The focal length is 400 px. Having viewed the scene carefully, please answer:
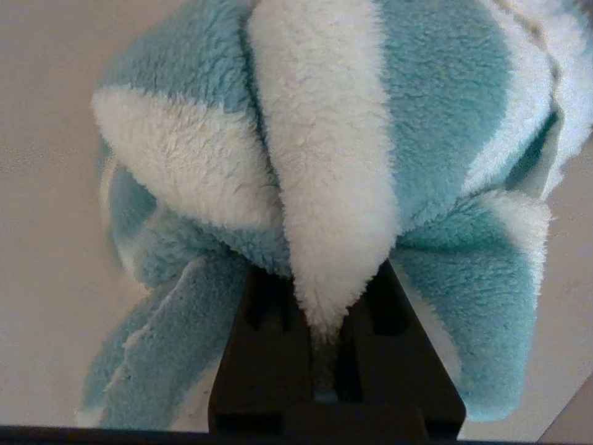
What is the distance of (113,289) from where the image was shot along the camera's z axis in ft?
0.949

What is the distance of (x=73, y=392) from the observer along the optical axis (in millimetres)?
253

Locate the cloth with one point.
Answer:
[325, 154]

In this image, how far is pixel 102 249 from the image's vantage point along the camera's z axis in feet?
1.006

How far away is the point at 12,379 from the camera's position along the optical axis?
0.251 m

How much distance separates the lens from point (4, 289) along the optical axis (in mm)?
279

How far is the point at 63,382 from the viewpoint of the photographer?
0.255 metres

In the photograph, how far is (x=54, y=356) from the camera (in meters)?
0.262

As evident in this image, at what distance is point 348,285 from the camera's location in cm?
9.1
